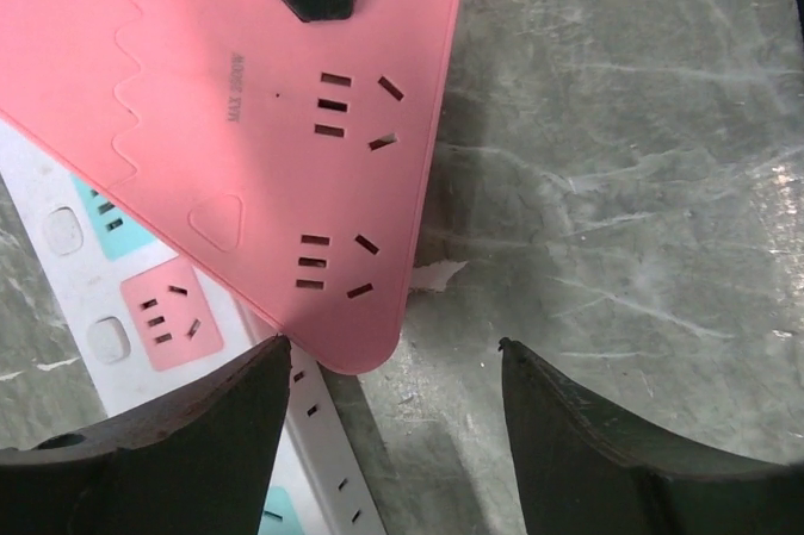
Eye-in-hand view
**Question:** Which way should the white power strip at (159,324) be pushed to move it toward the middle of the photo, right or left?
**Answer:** right

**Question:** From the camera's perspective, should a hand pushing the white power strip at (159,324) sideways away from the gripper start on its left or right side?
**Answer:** right

